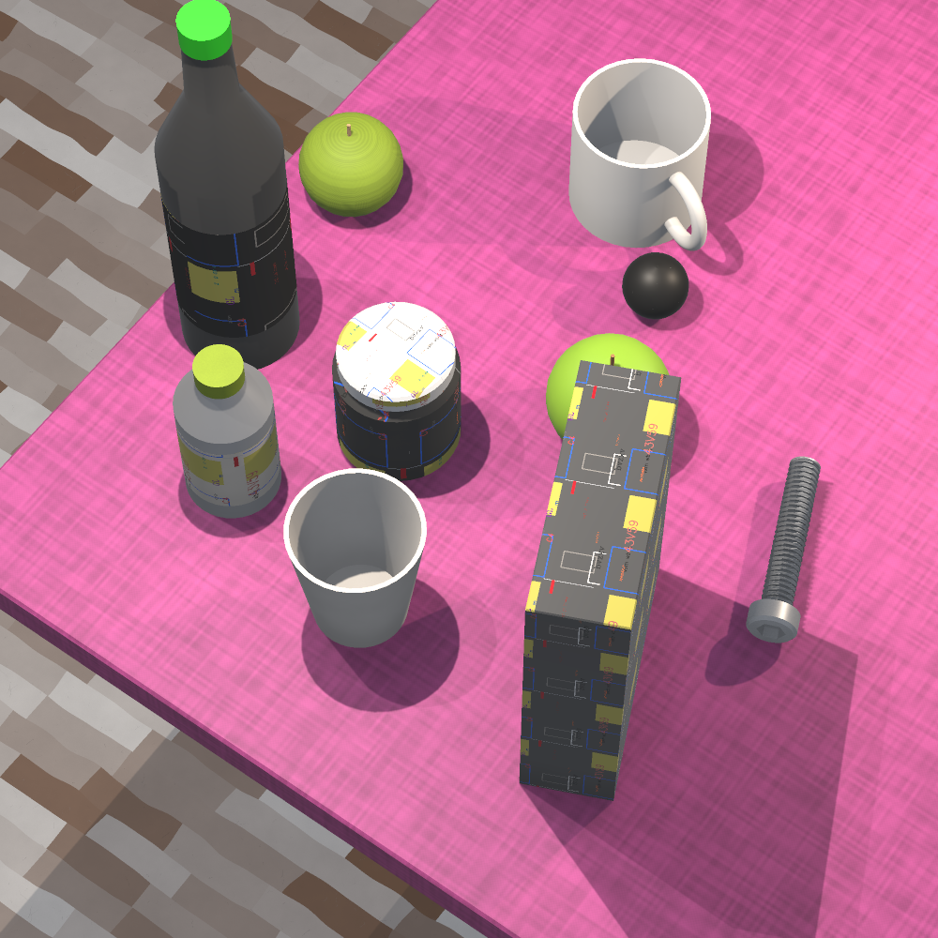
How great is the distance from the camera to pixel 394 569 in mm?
1728

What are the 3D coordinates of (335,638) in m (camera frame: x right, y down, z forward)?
(-0.080, 0.102, 1.710)

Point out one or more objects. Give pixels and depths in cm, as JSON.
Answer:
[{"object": "bottle", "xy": [227, 434], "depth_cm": 168.3}, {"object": "bolt", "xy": [786, 556], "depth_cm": 172.0}]

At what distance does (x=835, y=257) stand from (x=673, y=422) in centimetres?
34.2

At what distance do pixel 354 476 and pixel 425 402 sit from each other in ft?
0.223

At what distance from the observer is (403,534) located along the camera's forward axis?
66.66 inches

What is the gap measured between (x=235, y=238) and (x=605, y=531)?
0.328 m

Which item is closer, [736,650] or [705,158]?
[736,650]

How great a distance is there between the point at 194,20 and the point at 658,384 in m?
0.326

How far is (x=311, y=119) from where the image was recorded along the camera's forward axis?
9.523ft

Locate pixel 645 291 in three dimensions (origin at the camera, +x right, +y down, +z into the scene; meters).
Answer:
(0.112, -0.113, 1.805)

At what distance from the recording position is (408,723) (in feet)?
5.542

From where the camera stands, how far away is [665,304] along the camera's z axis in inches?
71.18

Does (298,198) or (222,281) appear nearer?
(222,281)

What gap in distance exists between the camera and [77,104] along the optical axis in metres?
2.913

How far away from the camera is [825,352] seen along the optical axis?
182.4 cm

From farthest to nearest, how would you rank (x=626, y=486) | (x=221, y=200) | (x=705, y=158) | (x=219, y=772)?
(x=219, y=772)
(x=705, y=158)
(x=221, y=200)
(x=626, y=486)

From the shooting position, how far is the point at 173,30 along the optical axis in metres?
2.963
